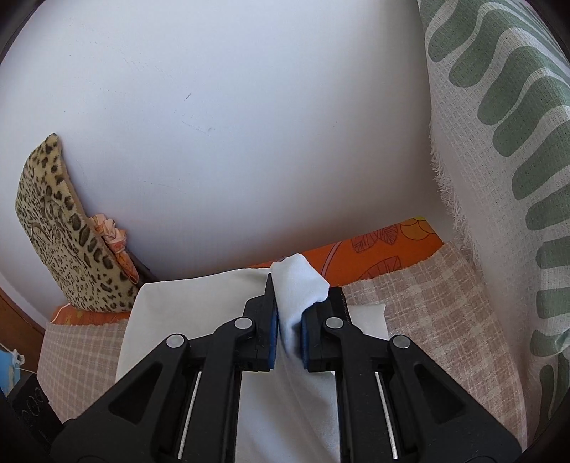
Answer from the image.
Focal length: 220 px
Q: I wonder if pixel x=327, y=242 is further away from the camera than pixel x=183, y=147.
A: yes
Q: What is the depth value of pixel x=459, y=211?
A: Pixel x=459, y=211 sits about 216 mm away.
Q: What's the distance to pixel x=428, y=99 from the camera position?
A: Close to 223 mm.
Q: Work out how far pixel x=459, y=211 is from pixel x=327, y=242.
A: It's about 217 mm.
